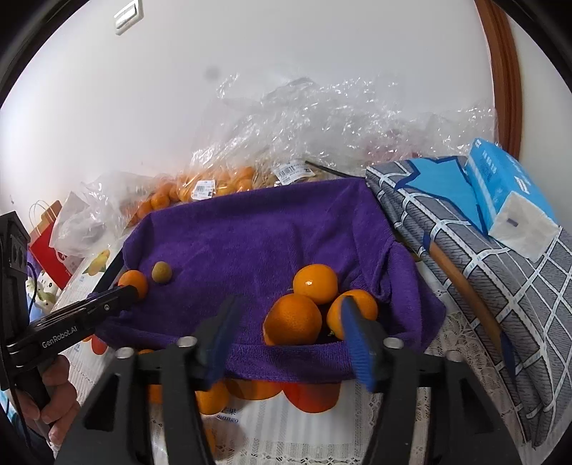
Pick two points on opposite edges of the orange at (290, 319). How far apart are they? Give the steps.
True span ≈ 3.6 cm
Opposite edges: (265, 320), (322, 318)
Span in the image = √((322 - 265)² + (320 - 318)²) = 57 px
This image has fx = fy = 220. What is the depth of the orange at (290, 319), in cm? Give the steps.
Distance from the camera = focal length × true span / span in the image = 220 × 3.6 / 57 = 13.9 cm
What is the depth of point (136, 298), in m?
0.164
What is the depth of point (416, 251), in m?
0.186
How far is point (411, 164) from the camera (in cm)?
23.0
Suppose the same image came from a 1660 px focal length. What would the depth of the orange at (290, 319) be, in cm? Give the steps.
Distance from the camera = focal length × true span / span in the image = 1660 × 3.6 / 57 = 104.8 cm
